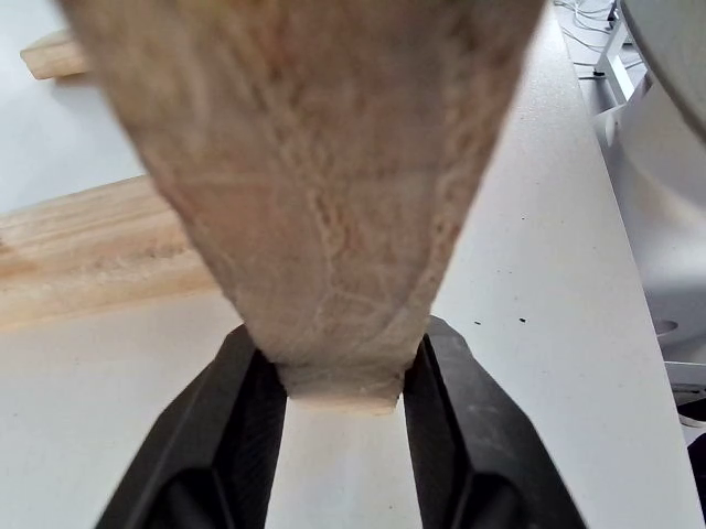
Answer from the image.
- Estimate the real-world distance between point 118,212 and point 70,262.
- 25 mm or so.
- I'm trying to figure out if point 41,291 or point 567,76 is closer to the camera. Which?
- point 41,291
- Could you estimate how far point 118,212 is from the camera?
- Roughly 131 mm.
- depth of point 535,230
- 146 mm.
